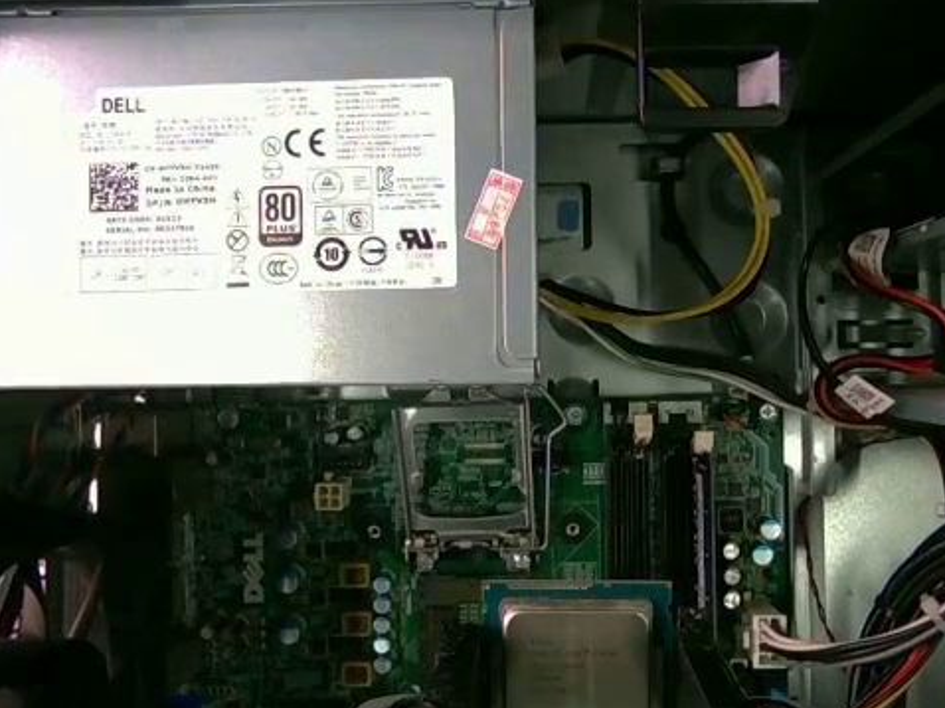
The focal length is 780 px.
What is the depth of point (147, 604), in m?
0.241
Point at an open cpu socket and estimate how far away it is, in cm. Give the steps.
Location: (471, 479)
Edges: (460, 405), (469, 545)
Span in the image = sqrt((469 - 460)^2 + (545 - 405)^2) = 140 px
Physical span: about 5.2 cm
Depth = focal length * physical span / span in the image = 780 * 5.2 / 140 = 29.0 cm
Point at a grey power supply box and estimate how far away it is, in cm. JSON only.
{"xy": [218, 178], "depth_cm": 15.7}
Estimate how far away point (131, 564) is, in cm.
23.3
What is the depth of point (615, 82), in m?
0.256
